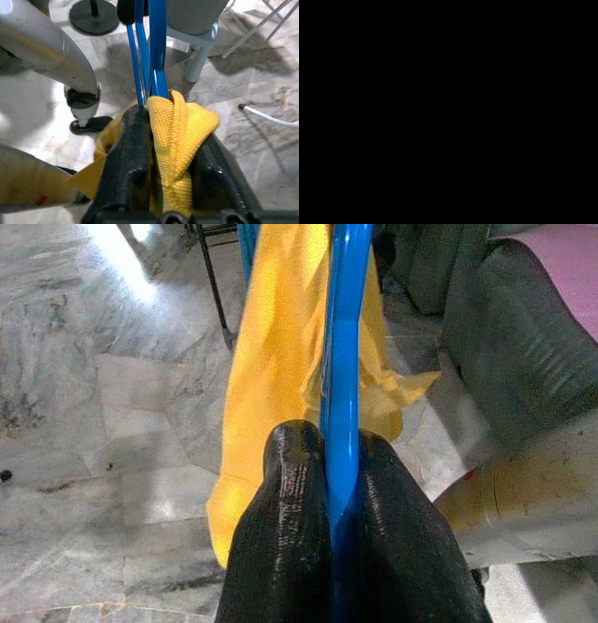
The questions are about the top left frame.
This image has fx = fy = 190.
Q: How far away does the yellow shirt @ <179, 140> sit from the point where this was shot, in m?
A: I'd estimate 0.063 m.
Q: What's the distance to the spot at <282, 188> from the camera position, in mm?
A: Roughly 863 mm.
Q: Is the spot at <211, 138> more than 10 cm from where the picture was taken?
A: No.
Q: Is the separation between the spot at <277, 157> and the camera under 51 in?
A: Yes.
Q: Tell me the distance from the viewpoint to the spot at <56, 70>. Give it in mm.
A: It's roughly 353 mm from the lens.
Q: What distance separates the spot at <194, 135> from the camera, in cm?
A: It's roughly 6.3 cm from the lens.
